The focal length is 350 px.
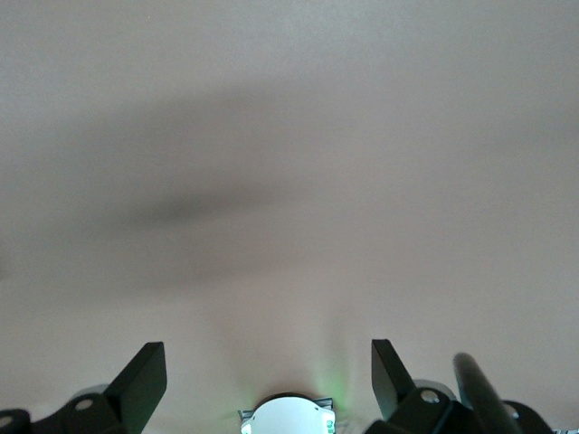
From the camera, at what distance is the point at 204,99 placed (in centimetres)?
44.2

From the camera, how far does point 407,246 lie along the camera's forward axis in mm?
547

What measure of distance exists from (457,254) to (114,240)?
53.2cm

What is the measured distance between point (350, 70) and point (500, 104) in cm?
20.8

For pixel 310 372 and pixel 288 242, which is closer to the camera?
pixel 288 242

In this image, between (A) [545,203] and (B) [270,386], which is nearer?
(A) [545,203]

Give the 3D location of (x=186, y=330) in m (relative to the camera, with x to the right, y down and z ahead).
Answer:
(-0.181, 0.193, 0.601)

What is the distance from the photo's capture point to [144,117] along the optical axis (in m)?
0.448

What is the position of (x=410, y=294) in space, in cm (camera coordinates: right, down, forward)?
(19.9, 12.8, 58.8)

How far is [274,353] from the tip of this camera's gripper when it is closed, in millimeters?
503

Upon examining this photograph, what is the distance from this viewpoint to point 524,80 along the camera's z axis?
17.63 inches

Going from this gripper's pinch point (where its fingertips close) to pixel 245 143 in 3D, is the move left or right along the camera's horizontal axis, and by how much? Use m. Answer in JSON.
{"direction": "left", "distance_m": 0.051}

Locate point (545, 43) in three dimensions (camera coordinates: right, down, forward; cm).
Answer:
(31.5, -21.7, 43.0)

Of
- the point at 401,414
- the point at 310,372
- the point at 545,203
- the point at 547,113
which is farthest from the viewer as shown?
the point at 310,372

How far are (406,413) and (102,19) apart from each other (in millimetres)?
484

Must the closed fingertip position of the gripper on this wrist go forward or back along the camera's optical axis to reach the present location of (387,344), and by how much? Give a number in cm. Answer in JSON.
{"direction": "back", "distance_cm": 2.4}

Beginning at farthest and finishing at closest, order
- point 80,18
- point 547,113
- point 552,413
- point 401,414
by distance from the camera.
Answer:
1. point 552,413
2. point 547,113
3. point 80,18
4. point 401,414

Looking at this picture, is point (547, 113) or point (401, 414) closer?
point (401, 414)

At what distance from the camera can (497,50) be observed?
1.414 feet

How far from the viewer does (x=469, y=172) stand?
1.635 ft

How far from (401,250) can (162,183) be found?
37.1 centimetres

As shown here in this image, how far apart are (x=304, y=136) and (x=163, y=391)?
14.82 inches

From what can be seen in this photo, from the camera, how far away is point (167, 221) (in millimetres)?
511

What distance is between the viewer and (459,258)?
56.1cm

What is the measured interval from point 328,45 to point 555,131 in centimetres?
33.5

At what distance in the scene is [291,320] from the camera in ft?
1.972

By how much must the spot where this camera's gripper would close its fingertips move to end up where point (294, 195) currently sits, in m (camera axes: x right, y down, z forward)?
(0.015, -0.092, 0.339)
